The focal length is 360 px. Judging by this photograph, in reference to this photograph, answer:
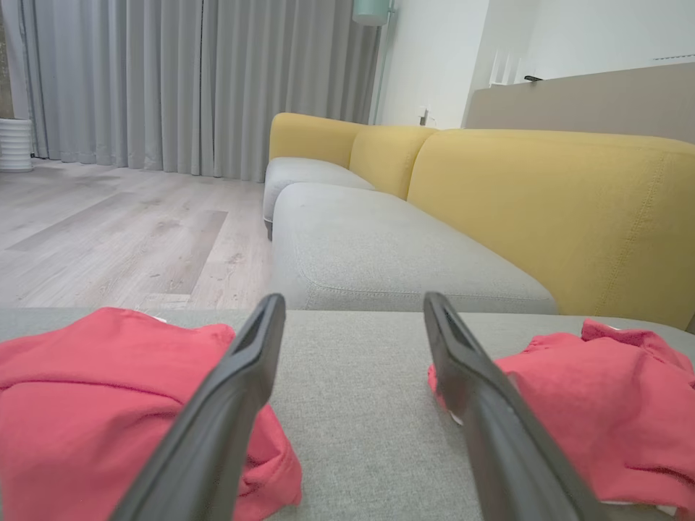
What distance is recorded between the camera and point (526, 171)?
92.8 centimetres

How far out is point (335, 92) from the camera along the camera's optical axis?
133.35 inches

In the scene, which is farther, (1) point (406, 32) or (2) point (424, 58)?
(1) point (406, 32)

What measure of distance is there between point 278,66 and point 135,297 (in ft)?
9.22

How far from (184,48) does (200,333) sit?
354.0 centimetres

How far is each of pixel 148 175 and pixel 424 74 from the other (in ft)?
7.68

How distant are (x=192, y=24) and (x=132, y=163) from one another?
1.29 m

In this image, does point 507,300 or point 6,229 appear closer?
point 507,300

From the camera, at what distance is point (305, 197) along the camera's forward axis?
121.0 centimetres

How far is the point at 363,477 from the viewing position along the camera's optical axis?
209mm

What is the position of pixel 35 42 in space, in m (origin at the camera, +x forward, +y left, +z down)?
(2.758, 2.474, -1.735)

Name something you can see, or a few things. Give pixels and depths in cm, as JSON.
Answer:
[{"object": "yellow backrest", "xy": [576, 210], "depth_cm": 75.8}]

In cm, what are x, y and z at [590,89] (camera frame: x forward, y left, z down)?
(111.7, -77.5, -54.8)

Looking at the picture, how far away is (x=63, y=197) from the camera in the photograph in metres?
2.04

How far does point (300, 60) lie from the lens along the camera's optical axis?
323.6cm

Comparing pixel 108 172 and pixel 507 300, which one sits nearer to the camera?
pixel 507 300

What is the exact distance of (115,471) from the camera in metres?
0.15

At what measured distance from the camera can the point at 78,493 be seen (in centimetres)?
14.5
